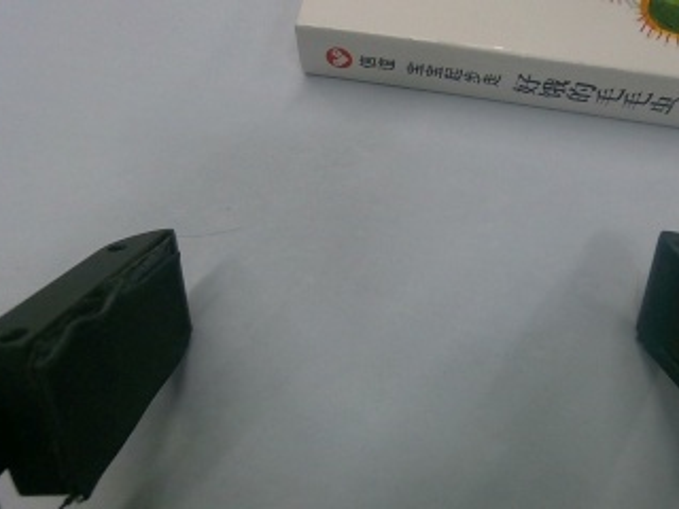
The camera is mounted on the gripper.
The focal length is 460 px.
Would the spot at pixel x=60, y=170 be farther from the viewpoint than the spot at pixel x=321, y=406? Answer yes or no. Yes
Estimate the camera's range to the spot at pixel x=501, y=395. Somewhere near 3.5 inches.
How far from the spot at pixel x=501, y=395 is the book at x=559, y=90? 2.9 inches or so.
distance from camera to the book at x=559, y=90? Close to 4.2 inches.
